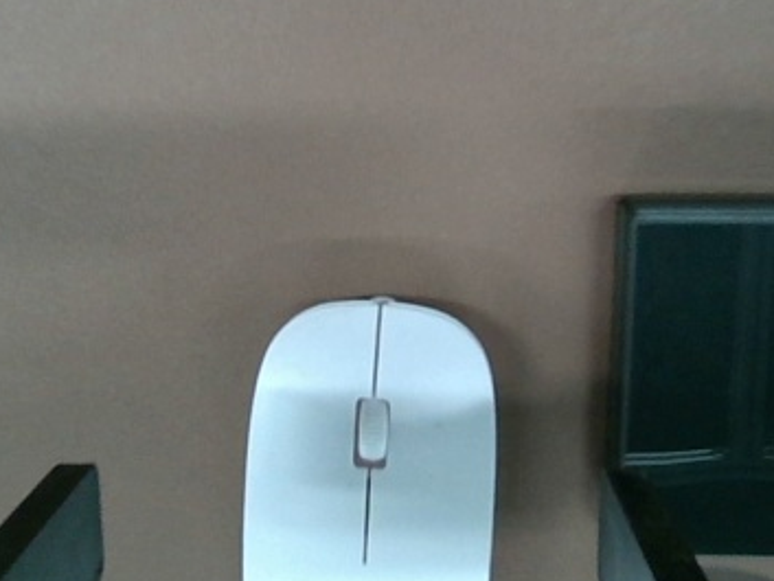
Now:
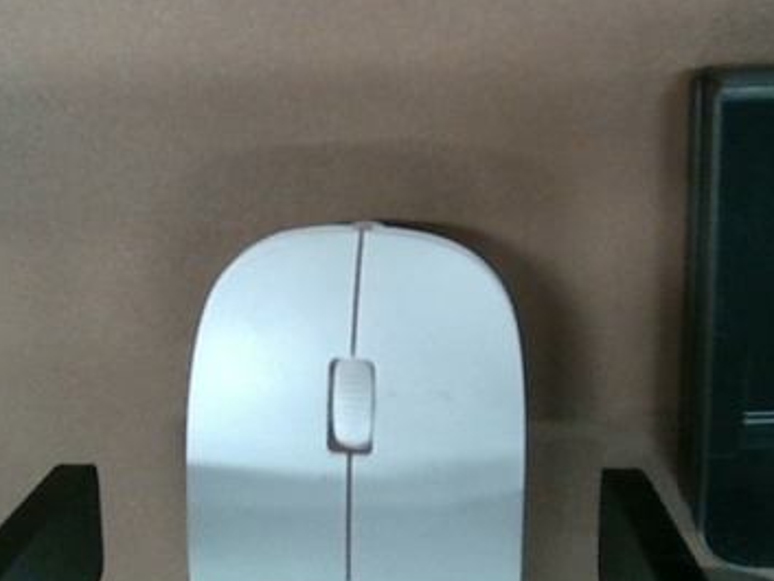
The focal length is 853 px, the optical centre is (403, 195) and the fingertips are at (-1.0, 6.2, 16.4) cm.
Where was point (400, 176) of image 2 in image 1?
[405, 263]
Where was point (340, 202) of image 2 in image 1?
[362, 281]
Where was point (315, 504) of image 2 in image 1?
[343, 503]
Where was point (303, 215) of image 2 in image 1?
[334, 290]
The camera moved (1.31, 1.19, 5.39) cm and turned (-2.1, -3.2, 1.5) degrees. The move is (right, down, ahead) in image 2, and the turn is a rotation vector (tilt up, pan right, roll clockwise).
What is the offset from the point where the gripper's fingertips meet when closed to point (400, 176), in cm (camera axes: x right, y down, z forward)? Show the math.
In image 1: (405, 263)
Lens distortion: small
Corrected for the turn = (405, 263) rotated by (2.1, 3.2, -1.5) degrees = (454, 231)
Disparity in y = 231 - 176 = 55 px
Pixels from centre = 231 - 195 = 36 px
Depth = (focal length × move down - pixels from centre × move ahead) / disparity = (853 × 1.19 - 36 × 5.39) / 55 = (1015.07 - 194.04) / 55 = 821.03 / 55 = 14.9 cm
Right of the camera = (x - centre x) × depth / focal length = (400 - 403) × 14.9 / 853 = -0.1 cm
Down from the camera = (y - centre y) × depth / focal length = (176 - 195) × 14.9 / 853 = -0.3 cm
From the fingertips = (right, down, depth) - fingertips = (-0.1, -0.3, 14.9) - (-1.0, 6.2, 16.4) = (0.9, -6.5, -1.5) cm
Between the fingers? no
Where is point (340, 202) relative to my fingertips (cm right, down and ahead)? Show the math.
In image 1: (362, 281)
Lens distortion: small
Corrected for the turn = (362, 281) rotated by (2.1, 3.2, -1.5) degrees = (412, 250)
Disparity in x = 412 - 340 = 72 px
Pixels from centre = 412 - 403 = 9 px
Depth = (focal length × move right - pixels from centre × move ahead) / disparity = (853 × 1.31 - 9 × 5.39) / 72 = (1117.43 - 48.51) / 72 = 1068.92 / 72 = 14.8 cm
Right of the camera = (x - centre x) × depth / focal length = (340 - 403) × 14.8 / 853 = -1.1 cm
Down from the camera = (y - centre y) × depth / focal length = (202 - 195) × 14.8 / 853 = 0.1 cm
From the fingertips = (right, down, depth) - fingertips = (-1.1, 0.1, 14.8) - (-1.0, 6.2, 16.4) = (-0.1, -6.1, -1.6) cm
Between the fingers? no
